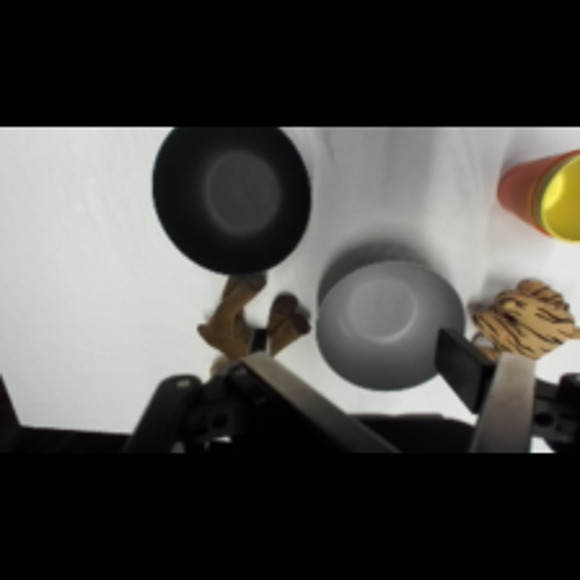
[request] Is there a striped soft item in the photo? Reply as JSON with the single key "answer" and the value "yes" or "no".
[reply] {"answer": "yes"}
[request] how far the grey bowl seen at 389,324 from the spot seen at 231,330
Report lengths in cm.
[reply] 21.7 centimetres
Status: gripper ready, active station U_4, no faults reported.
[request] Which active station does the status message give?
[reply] U_4
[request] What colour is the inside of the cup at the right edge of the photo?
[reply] Yellow
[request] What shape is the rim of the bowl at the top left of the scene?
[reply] Round
